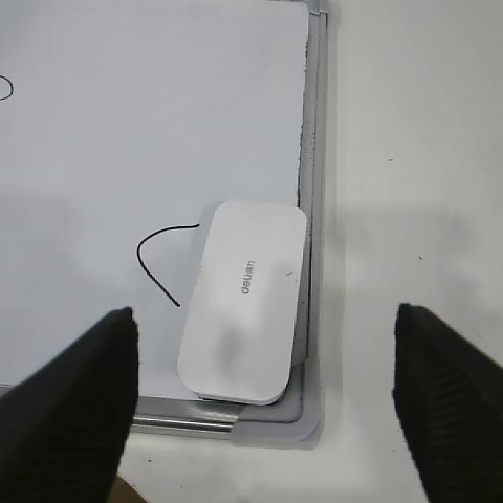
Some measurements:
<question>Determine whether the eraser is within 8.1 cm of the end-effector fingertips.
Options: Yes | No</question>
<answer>No</answer>
